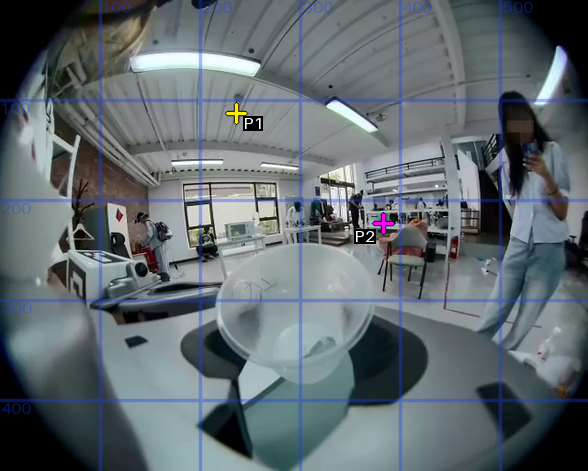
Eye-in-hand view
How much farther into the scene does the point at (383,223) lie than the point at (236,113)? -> 1.39 m
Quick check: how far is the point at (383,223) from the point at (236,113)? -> 3.95 m
